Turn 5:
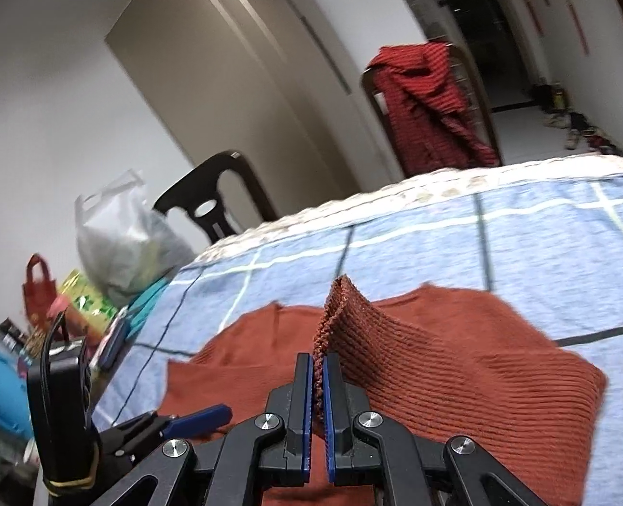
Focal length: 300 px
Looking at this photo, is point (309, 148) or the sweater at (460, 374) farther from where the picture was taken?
point (309, 148)

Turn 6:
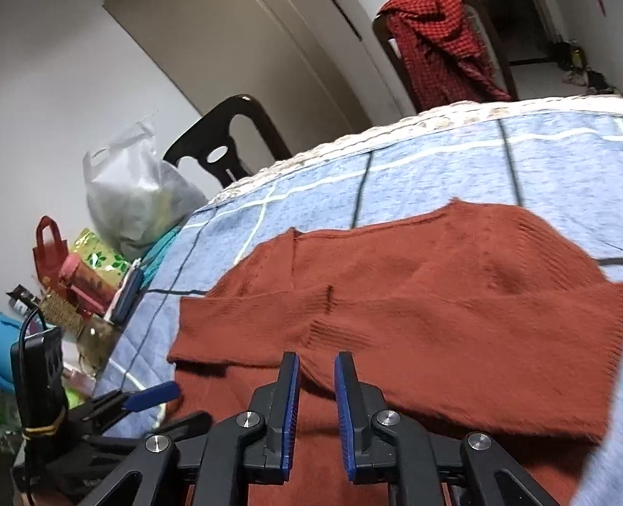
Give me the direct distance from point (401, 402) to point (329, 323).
approx. 7.9 cm

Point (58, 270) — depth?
approx. 60.4 cm

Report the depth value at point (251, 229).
approx. 39.6 cm

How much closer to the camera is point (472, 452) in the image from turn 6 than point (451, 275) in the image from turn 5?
18.6 cm

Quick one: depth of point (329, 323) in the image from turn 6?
approx. 19.3 cm

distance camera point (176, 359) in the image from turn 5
approx. 37.2 cm

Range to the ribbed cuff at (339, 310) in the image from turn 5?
approx. 13.7 cm

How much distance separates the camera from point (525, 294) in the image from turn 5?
approx. 18.7 cm

